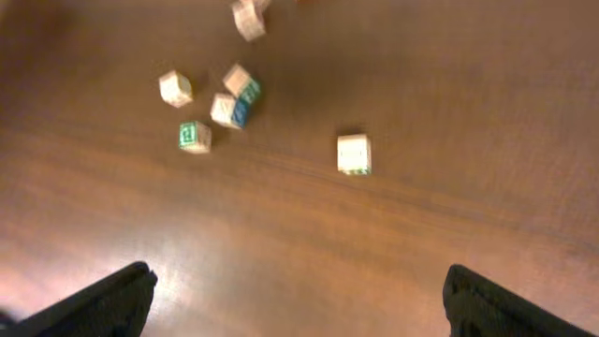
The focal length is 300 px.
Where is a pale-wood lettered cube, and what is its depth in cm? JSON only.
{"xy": [175, 85], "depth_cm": 42.5}
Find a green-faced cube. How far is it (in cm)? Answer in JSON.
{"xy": [352, 144], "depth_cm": 30.9}
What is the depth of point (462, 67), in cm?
31.0
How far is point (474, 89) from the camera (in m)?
0.30
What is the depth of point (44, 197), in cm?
54.4
